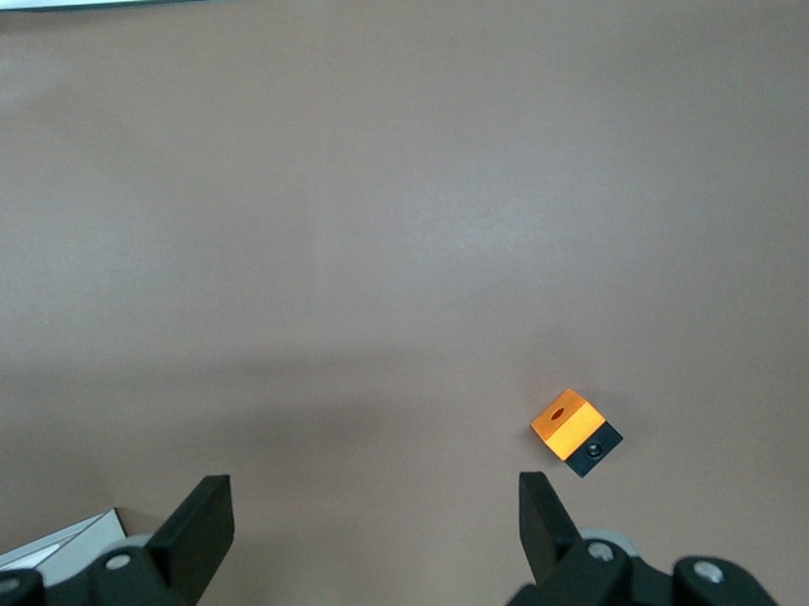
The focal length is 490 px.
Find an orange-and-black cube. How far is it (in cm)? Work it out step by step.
Location: (574, 429)
Edge pixels: (550, 406), (602, 458)
Span in pixels = sqrt((602 - 550)**2 + (458 - 406)**2) = 74 px
Actual span ~ 8.7 cm
Depth = focal length * actual span / span in pixels = 490 * 8.7 / 74 = 57.6 cm
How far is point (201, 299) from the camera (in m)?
0.66
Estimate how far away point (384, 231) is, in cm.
64.6
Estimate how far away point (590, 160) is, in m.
0.63
